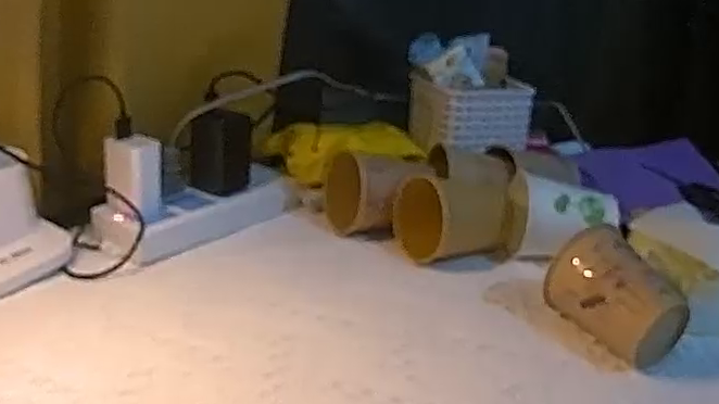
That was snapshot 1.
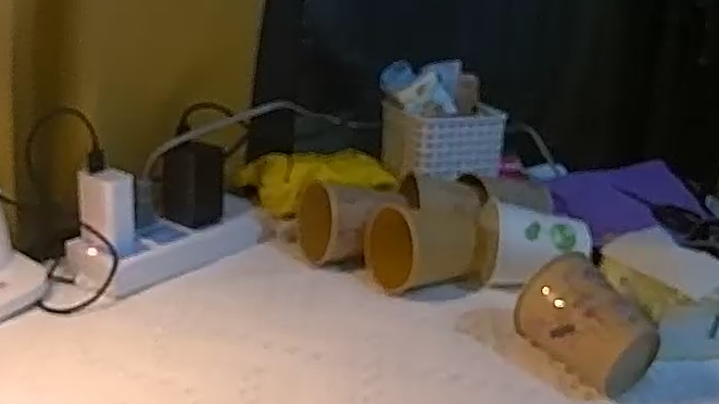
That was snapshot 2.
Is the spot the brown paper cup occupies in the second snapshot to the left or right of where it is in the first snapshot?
left

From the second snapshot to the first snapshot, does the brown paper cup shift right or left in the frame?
right

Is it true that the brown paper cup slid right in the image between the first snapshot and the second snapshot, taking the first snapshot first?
no

